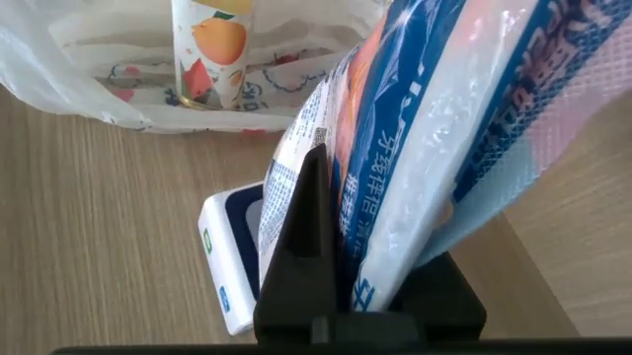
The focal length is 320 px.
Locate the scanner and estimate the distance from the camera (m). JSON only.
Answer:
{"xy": [232, 251], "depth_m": 0.223}

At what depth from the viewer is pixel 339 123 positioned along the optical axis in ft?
0.342

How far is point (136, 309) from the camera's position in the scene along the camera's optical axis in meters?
0.232

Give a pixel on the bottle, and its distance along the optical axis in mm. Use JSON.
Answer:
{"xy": [213, 49], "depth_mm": 261}

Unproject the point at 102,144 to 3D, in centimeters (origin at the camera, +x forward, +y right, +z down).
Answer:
(28.1, -18.8, -2.8)

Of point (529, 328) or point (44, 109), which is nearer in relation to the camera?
point (44, 109)

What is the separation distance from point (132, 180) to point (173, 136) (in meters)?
0.057

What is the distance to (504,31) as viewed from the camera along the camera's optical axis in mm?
49

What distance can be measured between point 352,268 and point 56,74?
10.45 inches

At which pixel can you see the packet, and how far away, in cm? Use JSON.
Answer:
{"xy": [434, 148], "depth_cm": 5.7}

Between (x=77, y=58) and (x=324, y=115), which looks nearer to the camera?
(x=324, y=115)

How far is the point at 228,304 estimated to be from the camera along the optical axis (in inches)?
9.03

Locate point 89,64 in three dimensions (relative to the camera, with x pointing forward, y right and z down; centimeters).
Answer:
(29.5, -21.0, -10.3)

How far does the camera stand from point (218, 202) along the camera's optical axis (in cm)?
23.7

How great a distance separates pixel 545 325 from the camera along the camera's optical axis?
1.170 feet

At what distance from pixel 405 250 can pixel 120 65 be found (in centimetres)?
34.4

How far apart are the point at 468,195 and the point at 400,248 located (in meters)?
0.017

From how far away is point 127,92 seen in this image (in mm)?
296

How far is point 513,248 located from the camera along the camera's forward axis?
387 mm

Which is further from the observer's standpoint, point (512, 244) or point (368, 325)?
point (512, 244)
